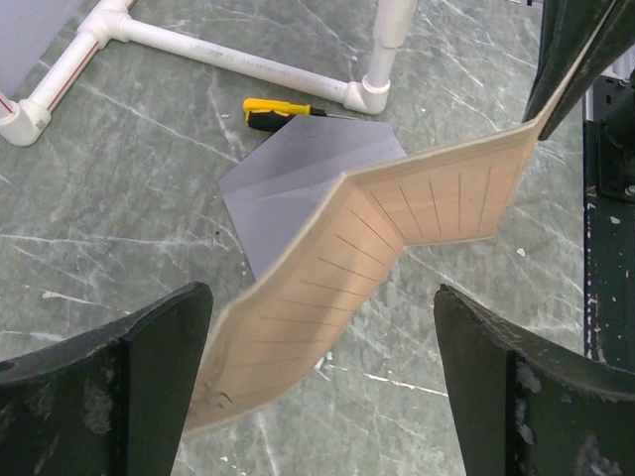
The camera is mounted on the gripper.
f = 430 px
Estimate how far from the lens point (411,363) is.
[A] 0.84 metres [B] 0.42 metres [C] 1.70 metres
B
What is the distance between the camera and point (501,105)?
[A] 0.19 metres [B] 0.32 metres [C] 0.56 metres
C
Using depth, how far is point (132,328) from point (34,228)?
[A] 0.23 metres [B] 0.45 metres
B
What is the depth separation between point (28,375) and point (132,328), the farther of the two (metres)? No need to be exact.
0.03 metres
